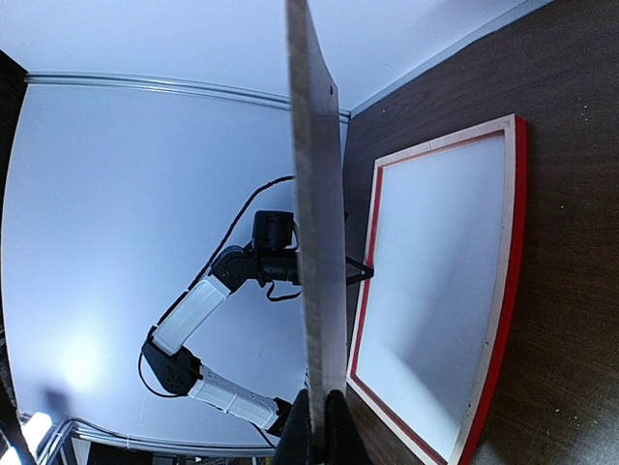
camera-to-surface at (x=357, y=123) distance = 0.762 meters
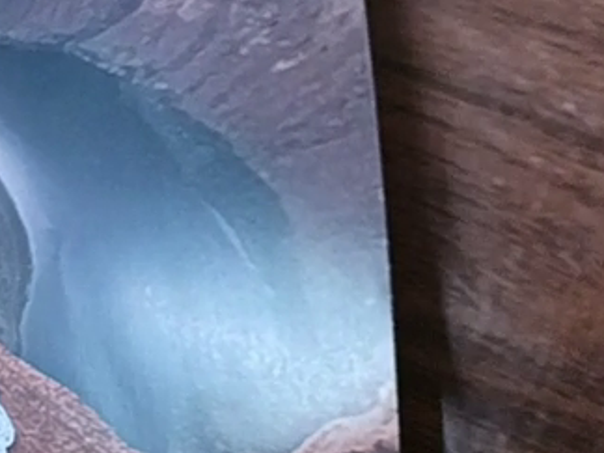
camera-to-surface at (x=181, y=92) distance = 0.096 meters
